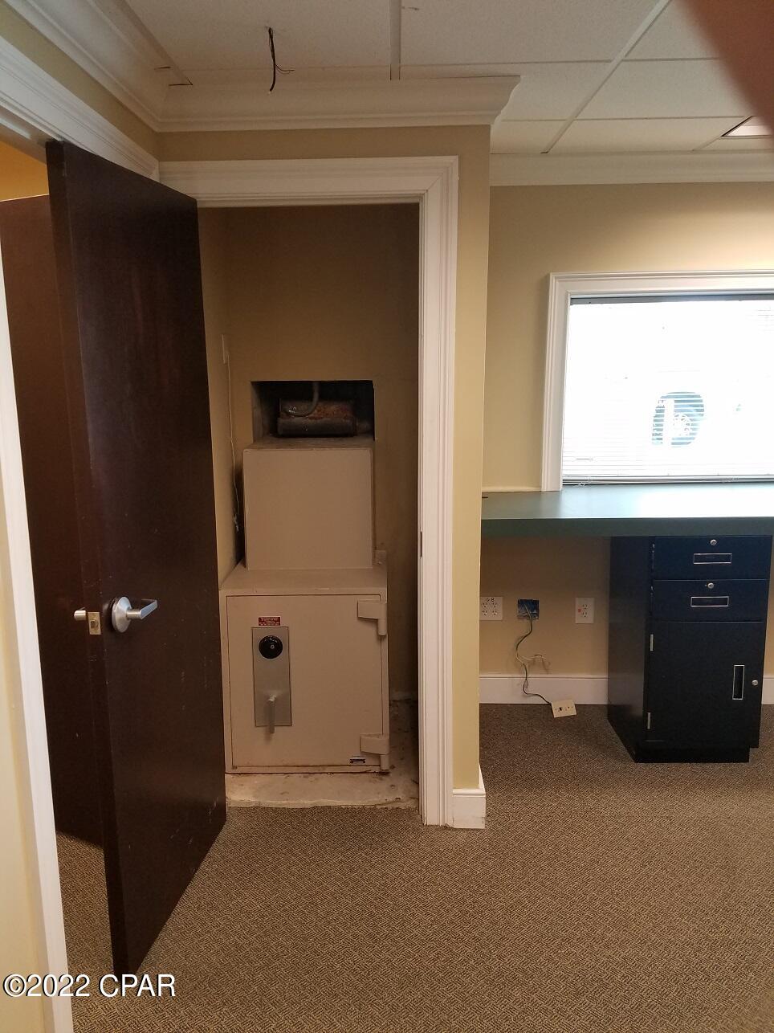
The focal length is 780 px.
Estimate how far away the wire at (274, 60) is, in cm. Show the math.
Edge pixels: (270, 26), (272, 92)
Real size: about 16.7 cm
Apparent size = sqrt((272 - 270)^2 + (92 - 26)^2) = 66 px
Depth = focal length * real size / apparent size = 780 * 16.7 / 66 = 197.4 cm
